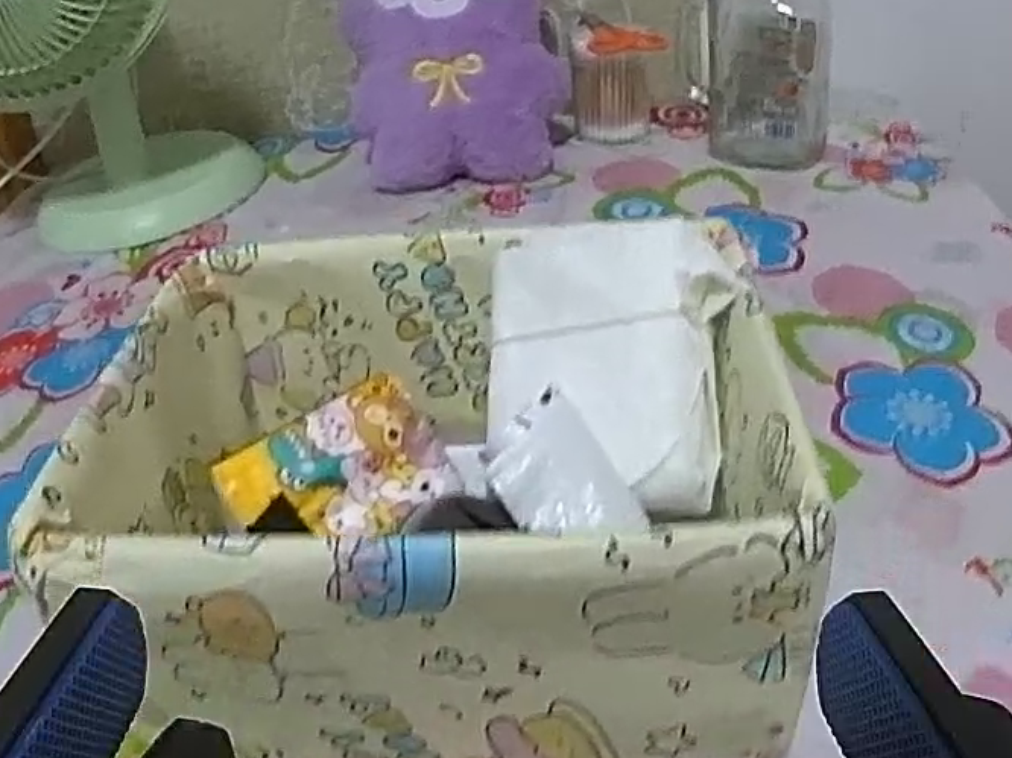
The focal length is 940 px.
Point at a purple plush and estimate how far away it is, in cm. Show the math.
Location: (456, 91)
Opposite edges: (350, 45), (539, 25)
Apparent size = √((539 − 350)² + (45 − 25)²) = 190 px
Real size ≈ 12.8 cm
Distance from the camera = focal length × real size / apparent size = 940 × 12.8 / 190 = 63.3 cm
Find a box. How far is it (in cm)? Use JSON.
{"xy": [406, 653], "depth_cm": 21.5}
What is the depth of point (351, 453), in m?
0.315
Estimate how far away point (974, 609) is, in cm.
27.8
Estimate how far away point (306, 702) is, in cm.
22.8
